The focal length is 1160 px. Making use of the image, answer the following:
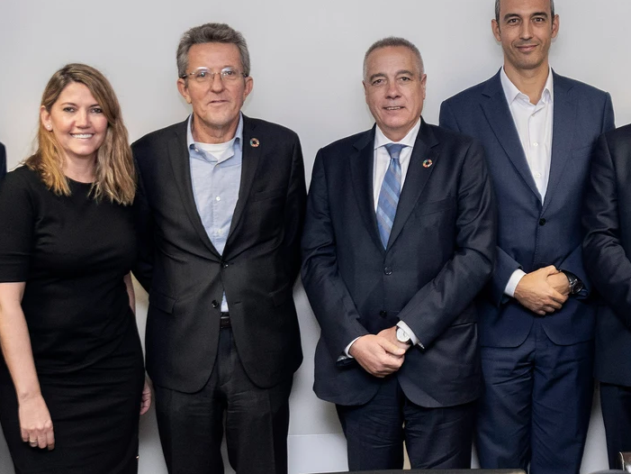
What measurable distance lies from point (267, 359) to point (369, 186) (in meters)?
0.71

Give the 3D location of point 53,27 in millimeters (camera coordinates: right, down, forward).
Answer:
(-1062, -849, 4744)

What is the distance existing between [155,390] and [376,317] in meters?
0.84

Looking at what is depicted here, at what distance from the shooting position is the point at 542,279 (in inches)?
164

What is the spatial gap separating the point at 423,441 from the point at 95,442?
114 cm

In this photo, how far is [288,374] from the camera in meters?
4.19

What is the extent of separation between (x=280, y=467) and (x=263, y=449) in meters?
0.12

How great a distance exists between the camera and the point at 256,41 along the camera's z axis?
4796mm

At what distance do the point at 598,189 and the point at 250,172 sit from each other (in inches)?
48.8

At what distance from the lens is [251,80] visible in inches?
176

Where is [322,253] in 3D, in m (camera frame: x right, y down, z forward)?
(0.03, 0.06, 4.22)

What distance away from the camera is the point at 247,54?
4.19 m

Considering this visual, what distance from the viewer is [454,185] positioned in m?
4.11

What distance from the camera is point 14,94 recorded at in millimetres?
4744

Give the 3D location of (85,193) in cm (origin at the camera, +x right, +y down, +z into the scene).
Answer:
(-76, -14, 388)

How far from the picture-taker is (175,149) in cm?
412

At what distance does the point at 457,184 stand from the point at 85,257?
1319 mm

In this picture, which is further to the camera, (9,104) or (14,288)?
(9,104)

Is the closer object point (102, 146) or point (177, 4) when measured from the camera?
point (102, 146)

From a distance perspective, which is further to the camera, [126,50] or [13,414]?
[126,50]

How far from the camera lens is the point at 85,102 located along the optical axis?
12.5 feet
